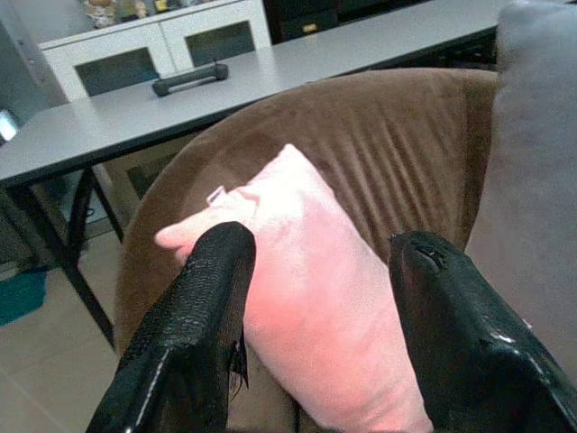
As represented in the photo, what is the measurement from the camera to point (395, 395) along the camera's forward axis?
17.26 inches

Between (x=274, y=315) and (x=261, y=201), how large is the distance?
0.13m

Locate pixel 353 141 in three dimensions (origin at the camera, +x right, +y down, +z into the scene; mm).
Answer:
(111, -134, 650)

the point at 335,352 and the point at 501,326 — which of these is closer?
the point at 501,326

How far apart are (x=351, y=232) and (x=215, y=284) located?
0.47m

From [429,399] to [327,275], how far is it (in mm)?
370

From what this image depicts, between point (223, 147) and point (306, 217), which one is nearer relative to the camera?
point (306, 217)

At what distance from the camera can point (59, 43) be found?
43.94 inches

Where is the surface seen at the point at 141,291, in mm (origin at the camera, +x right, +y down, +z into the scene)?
(-179, 89, 440)

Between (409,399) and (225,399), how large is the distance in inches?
17.80

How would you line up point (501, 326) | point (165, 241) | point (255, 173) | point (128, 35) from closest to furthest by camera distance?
point (501, 326) → point (165, 241) → point (255, 173) → point (128, 35)

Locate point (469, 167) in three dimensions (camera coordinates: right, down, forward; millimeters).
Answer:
(313, -88, 647)

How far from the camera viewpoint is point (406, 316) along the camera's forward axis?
0.294ft

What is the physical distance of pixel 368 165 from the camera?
0.65m

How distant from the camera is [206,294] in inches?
2.62

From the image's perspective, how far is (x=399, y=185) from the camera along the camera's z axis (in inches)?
25.97

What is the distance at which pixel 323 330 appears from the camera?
0.42 metres

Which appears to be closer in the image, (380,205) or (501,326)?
(501,326)

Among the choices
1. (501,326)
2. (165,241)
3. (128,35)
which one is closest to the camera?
(501,326)

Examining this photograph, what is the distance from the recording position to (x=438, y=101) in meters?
0.65

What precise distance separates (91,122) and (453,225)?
844 millimetres

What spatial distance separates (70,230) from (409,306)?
962 mm

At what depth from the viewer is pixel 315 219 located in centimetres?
47.6
